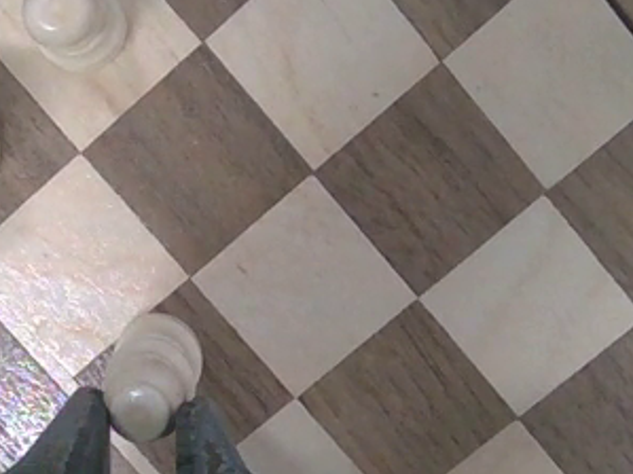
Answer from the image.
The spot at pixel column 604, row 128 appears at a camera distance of 175 mm.
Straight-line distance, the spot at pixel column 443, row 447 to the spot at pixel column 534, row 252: 40 mm.
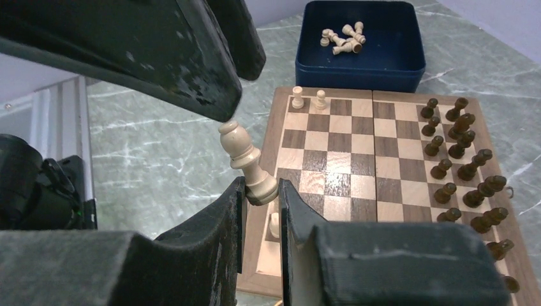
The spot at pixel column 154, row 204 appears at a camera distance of 361 mm.
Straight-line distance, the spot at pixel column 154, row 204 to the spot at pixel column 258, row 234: 153 mm.
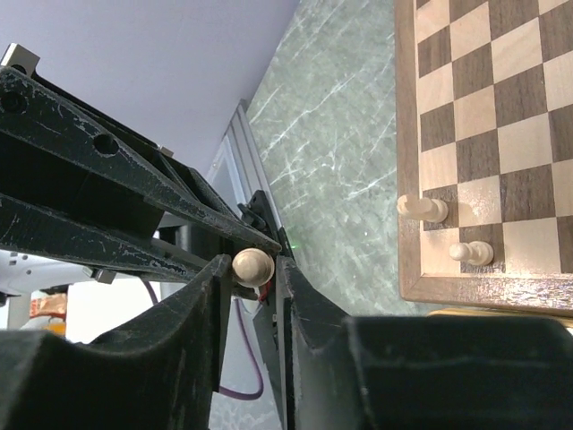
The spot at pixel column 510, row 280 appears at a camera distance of 236 mm.
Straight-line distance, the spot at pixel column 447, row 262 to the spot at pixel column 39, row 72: 584 mm.
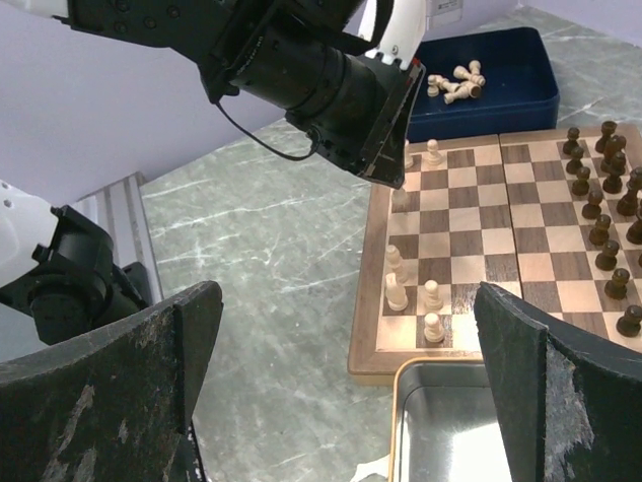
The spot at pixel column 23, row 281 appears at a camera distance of 353 mm.
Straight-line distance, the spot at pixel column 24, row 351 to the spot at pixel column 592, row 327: 562 mm.
